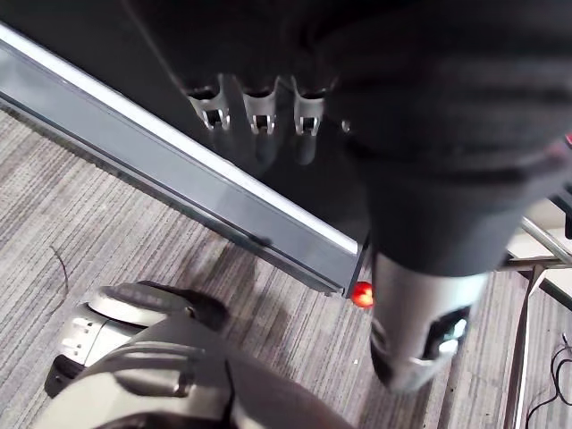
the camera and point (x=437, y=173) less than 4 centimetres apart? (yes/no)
No
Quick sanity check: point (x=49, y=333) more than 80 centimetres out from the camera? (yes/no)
No
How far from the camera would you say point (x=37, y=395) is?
43.2 centimetres.
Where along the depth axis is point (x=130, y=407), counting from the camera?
Somewhere near 11.5 centimetres.
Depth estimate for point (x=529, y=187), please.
Maybe 6.0 centimetres.
